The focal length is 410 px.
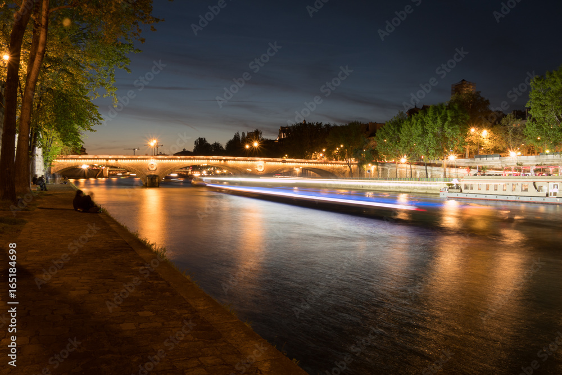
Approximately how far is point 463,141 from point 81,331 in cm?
7203

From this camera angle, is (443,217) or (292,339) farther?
(443,217)

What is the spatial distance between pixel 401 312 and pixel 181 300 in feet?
13.9

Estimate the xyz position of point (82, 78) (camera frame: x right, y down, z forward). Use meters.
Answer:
(-11.78, -6.47, 24.20)

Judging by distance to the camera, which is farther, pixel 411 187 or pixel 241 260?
pixel 411 187

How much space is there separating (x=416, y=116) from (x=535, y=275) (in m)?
69.1

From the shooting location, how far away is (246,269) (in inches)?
454

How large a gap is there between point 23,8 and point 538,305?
59.2 feet

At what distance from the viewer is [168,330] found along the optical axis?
4754 mm

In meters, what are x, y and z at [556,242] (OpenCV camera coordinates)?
(11.22, 2.22, 16.61)

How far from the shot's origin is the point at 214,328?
16.0 feet

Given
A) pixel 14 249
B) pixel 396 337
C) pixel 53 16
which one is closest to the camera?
pixel 396 337

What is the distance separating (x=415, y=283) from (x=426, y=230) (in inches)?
418

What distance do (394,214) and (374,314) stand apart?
2141cm

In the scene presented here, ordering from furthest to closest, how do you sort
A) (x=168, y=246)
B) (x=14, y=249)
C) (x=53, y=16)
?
(x=53, y=16)
(x=168, y=246)
(x=14, y=249)

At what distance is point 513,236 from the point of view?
17906mm

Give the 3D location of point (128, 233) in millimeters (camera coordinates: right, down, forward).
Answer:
(-4738, 1436, 12719)

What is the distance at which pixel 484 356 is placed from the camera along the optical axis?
590 centimetres

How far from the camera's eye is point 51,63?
22.7m

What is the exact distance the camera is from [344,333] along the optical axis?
6.82m

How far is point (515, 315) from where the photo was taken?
25.1 ft

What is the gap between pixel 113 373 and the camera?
3775 mm

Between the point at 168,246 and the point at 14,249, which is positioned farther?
the point at 168,246
